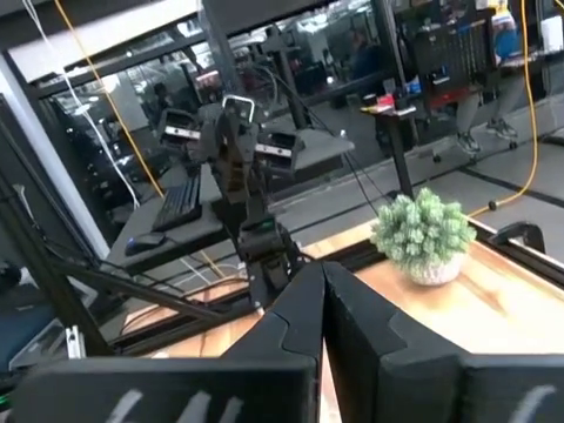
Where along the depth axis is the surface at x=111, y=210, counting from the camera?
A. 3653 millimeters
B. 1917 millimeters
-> A
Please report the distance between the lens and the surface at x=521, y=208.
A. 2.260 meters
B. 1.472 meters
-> A
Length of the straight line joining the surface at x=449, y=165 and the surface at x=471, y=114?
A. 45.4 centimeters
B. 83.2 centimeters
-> A
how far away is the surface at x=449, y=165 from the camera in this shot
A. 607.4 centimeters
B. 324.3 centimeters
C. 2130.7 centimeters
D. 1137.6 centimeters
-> B
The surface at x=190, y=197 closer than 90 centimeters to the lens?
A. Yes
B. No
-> B
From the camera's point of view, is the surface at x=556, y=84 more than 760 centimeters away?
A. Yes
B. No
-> B
